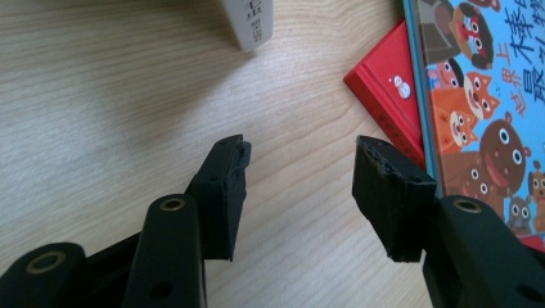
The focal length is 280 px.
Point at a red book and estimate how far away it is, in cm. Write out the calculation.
Position in the image: (386, 90)
Edges: (359, 101), (416, 94)
Span in the image = √((416 − 359)² + (101 − 94)²) = 57 px
Real span ≈ 3.3 cm
Depth = focal length × real span ÷ span in the image = 280 × 3.3 ÷ 57 = 16.2 cm
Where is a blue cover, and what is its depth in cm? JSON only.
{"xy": [488, 96], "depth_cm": 16.9}
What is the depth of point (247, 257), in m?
0.115
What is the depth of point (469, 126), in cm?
15.6
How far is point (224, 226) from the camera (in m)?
0.073
